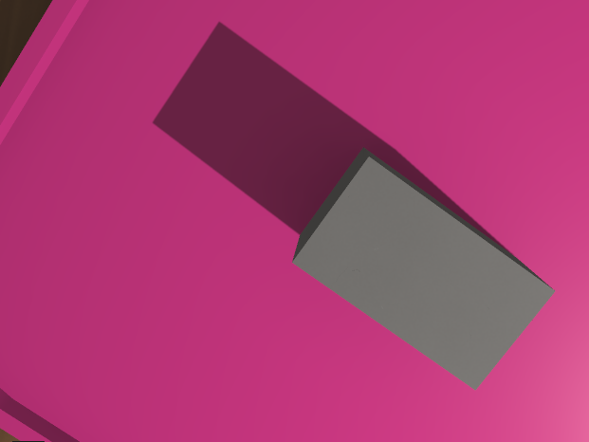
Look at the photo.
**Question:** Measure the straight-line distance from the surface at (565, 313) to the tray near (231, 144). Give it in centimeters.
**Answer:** 13.1

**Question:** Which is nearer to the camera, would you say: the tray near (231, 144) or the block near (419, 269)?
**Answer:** block

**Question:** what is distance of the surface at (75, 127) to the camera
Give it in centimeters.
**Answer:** 23.7

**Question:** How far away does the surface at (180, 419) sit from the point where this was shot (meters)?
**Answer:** 0.253

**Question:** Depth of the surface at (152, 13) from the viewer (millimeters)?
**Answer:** 229

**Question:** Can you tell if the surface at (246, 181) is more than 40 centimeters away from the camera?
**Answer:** no

